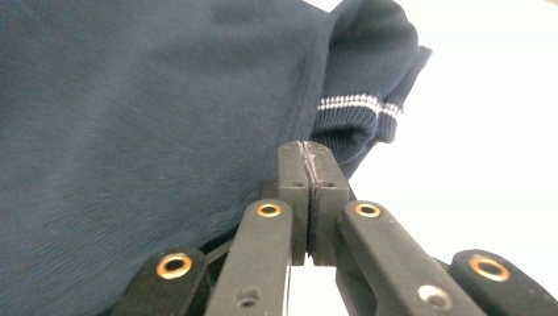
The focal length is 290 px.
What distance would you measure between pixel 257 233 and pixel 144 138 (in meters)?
0.10

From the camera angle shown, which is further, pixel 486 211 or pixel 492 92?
pixel 492 92

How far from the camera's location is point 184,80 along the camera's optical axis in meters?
0.16

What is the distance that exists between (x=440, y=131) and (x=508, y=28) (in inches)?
7.45

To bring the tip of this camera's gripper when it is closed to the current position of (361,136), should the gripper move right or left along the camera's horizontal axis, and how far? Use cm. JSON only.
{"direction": "right", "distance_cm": 3.6}

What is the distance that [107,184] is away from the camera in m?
0.13

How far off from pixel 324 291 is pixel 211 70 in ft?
0.43

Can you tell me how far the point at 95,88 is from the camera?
0.15 metres

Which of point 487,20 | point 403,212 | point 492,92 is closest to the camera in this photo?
point 403,212

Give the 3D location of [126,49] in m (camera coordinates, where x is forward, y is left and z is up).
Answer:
(0.168, 0.089, 0.064)

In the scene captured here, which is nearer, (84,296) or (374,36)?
(84,296)

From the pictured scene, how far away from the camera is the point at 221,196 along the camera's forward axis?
0.11m

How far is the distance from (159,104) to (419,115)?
162 millimetres

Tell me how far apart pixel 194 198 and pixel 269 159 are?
0.121ft

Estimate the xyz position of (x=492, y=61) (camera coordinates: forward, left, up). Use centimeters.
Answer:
(24.3, -18.4, 8.3)

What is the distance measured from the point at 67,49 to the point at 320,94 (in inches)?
5.79

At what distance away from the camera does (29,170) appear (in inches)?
5.12

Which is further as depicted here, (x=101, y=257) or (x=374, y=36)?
(x=374, y=36)

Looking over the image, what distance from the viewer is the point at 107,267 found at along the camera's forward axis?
0.355 ft

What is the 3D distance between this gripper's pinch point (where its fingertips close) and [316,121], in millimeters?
44

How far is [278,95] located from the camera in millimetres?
162

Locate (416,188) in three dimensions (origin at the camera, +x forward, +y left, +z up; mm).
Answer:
(158, -76, -17)

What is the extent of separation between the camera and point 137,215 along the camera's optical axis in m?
0.11

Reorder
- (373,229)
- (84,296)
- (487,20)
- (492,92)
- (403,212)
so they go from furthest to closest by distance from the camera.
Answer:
(487,20), (492,92), (403,212), (84,296), (373,229)

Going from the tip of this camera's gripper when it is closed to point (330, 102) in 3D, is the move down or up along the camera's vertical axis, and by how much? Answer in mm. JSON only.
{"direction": "up", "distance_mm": 36}

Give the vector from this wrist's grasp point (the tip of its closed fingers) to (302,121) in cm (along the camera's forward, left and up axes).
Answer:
(3.0, -0.3, 2.4)

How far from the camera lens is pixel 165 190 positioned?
0.11m
